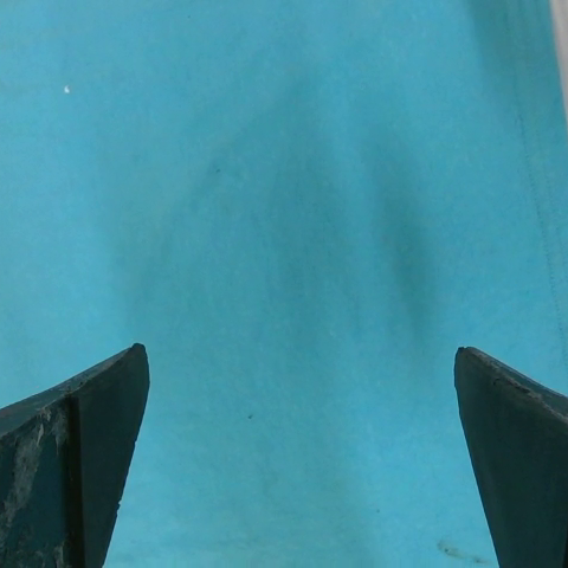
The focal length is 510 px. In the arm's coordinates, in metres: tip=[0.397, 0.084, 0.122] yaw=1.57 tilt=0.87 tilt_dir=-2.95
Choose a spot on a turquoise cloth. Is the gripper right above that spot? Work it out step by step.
Turquoise cloth: at (249, 184)
Spot straight below the gripper: (350, 326)
Error right in the picture ≈ -0.051 m
Error up in the picture ≈ 0.070 m
Picture right, in the arm's axes = (cos(yaw), sin(yaw)) = (cos(1.57), sin(1.57)) = (0.001, 1.000)
Picture up, in the arm's axes = (-sin(yaw), cos(yaw)) = (-1.000, 0.001)
Move = error right × picture right + error up × picture up = -0.051 × (0.001, 1.000) + 0.070 × (-1.000, 0.001) = (-0.070, -0.051) m
New position = tip + move = (0.397, 0.084) + (-0.070, -0.051) = (0.327, 0.033) m
Distance to move = √((-0.070)² + (-0.051)²) = 0.087 m
Lined up (within 0.02 m)? 0.087 ≥ 0.02, so no
